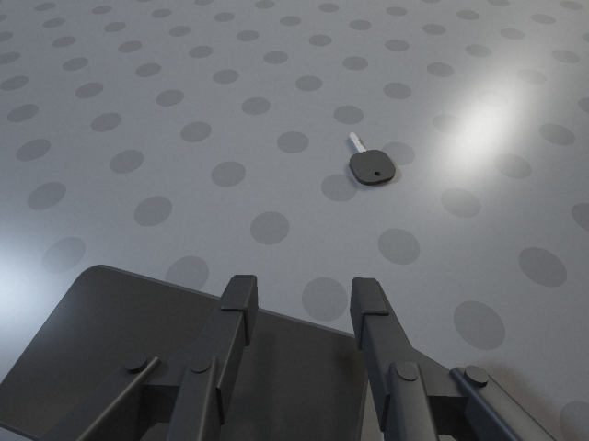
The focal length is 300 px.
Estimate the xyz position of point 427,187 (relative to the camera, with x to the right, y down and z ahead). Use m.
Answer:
(0.085, -0.021, 0.192)

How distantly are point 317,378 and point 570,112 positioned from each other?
0.27m

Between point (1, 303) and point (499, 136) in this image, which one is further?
point (499, 136)

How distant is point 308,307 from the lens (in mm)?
151

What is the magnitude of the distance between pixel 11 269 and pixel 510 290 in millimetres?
267

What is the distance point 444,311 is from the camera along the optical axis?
0.15 meters

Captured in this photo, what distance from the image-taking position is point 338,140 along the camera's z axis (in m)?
0.22

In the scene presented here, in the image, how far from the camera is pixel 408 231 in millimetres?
174

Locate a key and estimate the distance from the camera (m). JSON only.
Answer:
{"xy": [370, 164], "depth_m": 0.199}

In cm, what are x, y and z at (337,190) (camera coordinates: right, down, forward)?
(2.7, -1.9, 19.2)

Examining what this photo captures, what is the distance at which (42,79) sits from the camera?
272 millimetres

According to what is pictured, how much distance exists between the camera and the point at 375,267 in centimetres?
16.2

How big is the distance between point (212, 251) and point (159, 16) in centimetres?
31.6

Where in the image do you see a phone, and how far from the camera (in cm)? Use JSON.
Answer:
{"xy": [162, 318], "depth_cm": 14.1}

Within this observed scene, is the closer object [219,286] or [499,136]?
[219,286]

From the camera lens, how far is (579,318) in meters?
0.14

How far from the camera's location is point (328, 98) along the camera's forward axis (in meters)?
0.25

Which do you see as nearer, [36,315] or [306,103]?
[36,315]

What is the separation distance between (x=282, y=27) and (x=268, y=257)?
10.60 inches
